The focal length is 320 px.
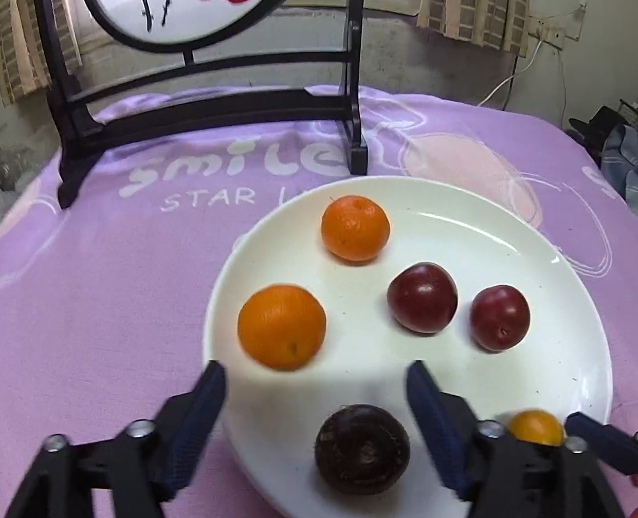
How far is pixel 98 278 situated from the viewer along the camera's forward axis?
20.9 centimetres

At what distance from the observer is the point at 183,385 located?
6.33 inches

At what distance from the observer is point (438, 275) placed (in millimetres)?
165

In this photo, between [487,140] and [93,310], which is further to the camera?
[487,140]

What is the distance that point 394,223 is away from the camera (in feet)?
0.78

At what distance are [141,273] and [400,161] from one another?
0.27 m

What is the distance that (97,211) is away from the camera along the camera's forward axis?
0.26 m

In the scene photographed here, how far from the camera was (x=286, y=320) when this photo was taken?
0.15 meters

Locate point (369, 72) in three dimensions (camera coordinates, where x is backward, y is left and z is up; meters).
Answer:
(-0.850, -0.155, 0.582)

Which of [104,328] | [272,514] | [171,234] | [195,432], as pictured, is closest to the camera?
[195,432]

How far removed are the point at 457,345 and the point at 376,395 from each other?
0.203ft

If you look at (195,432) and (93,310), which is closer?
(195,432)

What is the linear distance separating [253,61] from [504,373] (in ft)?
1.14

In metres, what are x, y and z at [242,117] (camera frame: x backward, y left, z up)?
(-0.322, 0.084, 0.160)

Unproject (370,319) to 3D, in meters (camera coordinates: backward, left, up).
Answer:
(-0.189, -0.032, -0.037)

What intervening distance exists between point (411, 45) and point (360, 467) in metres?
1.02

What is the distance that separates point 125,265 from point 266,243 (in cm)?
12.1

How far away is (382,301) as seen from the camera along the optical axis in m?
0.20

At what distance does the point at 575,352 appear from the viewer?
0.16 metres

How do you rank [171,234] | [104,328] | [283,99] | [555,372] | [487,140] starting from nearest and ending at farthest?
[555,372]
[104,328]
[171,234]
[283,99]
[487,140]

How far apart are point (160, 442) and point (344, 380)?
0.378ft

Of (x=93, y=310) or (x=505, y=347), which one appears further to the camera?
(x=93, y=310)

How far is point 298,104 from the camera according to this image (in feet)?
1.04
